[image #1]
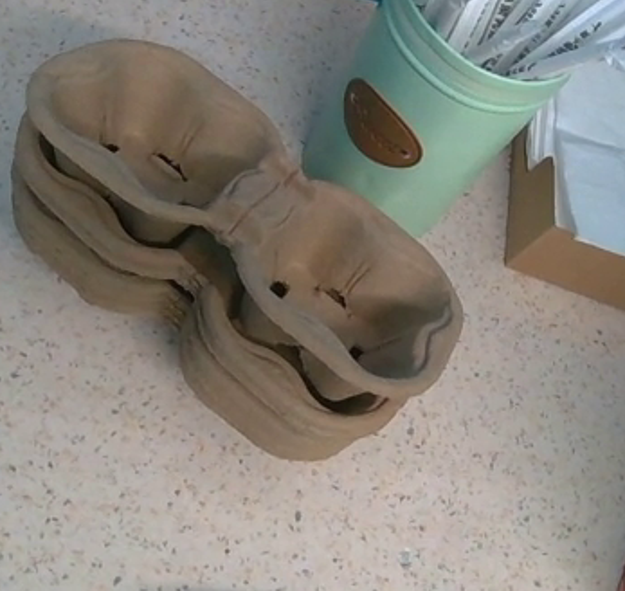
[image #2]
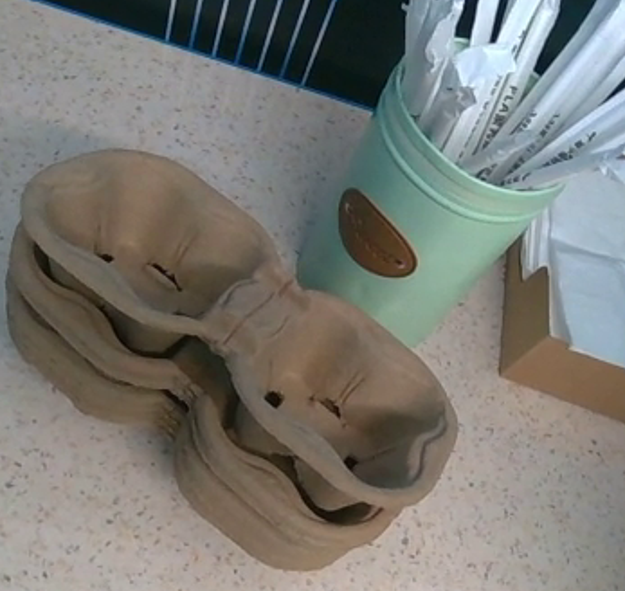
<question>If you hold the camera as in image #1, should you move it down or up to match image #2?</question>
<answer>up</answer>
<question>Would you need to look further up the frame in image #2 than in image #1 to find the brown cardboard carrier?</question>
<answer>no</answer>
